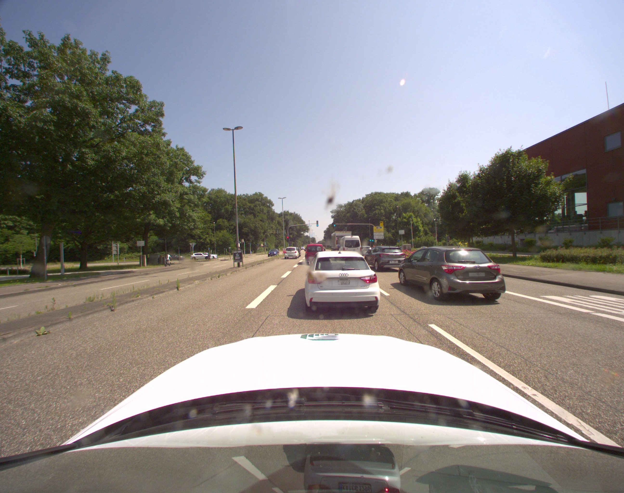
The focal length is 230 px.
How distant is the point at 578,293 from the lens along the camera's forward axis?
730 cm

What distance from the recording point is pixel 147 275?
62.1ft

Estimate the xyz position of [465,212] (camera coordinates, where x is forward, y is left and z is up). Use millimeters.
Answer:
(21135, -13548, 2942)

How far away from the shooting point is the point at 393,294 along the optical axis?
283 inches

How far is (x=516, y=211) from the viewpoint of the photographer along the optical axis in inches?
648

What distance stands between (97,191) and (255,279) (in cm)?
1419

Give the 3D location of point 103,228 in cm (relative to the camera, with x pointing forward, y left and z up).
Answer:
(3080, 2809, 219)

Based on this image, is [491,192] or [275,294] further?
[491,192]

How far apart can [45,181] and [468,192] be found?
32.7 metres

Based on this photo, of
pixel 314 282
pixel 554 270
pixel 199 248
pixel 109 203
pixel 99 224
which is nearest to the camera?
pixel 314 282

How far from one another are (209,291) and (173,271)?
15.7 metres

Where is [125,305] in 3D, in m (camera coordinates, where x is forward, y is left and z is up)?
(6.06, 4.96, -1.55)

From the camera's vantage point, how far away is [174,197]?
20.1m

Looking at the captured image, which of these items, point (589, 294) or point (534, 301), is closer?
point (534, 301)

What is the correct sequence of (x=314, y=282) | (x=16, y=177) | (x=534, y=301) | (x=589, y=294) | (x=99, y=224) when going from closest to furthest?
(x=314, y=282)
(x=534, y=301)
(x=589, y=294)
(x=16, y=177)
(x=99, y=224)

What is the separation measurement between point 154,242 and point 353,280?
8733 cm

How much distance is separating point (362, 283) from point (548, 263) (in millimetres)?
14293

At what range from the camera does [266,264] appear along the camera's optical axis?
20.6 m

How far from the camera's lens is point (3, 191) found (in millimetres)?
14027

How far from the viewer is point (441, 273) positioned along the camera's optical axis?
6.20 m

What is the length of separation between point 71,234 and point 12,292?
2065cm

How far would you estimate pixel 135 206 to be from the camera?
60.9ft

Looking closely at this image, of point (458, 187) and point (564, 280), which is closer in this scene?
point (564, 280)
